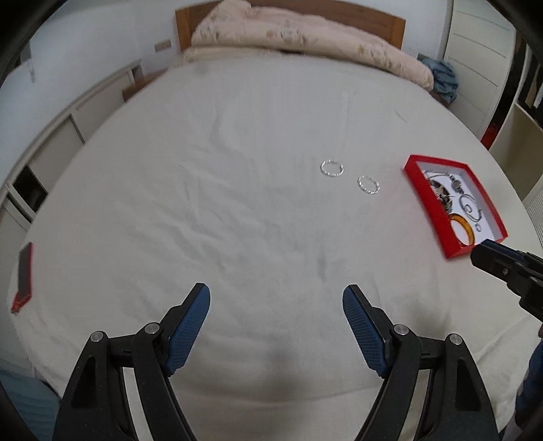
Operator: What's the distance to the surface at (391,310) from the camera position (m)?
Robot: Around 0.206 m
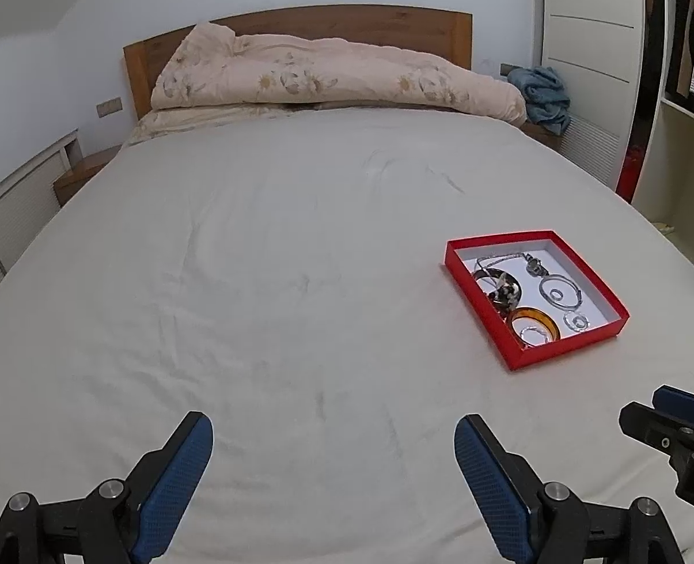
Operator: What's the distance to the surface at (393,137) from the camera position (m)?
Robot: Around 1.037 m
